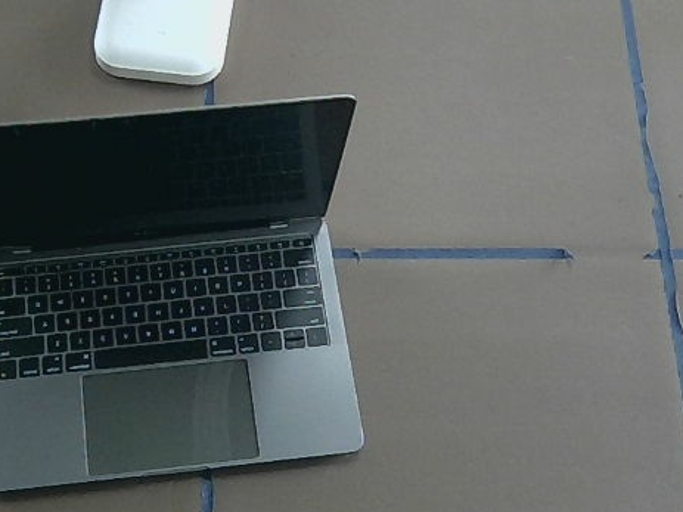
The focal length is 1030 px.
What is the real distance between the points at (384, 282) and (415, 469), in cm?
16.9
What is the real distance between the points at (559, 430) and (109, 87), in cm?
50.5
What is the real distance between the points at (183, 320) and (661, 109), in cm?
48.8
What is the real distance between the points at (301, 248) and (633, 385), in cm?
30.0
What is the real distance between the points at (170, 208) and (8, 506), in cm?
28.9
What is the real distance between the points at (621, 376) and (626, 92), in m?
0.290
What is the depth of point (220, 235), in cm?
89.2
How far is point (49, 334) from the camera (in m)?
0.857
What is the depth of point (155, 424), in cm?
83.2
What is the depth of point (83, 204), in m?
0.897
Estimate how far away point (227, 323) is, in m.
0.863
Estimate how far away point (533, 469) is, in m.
0.829
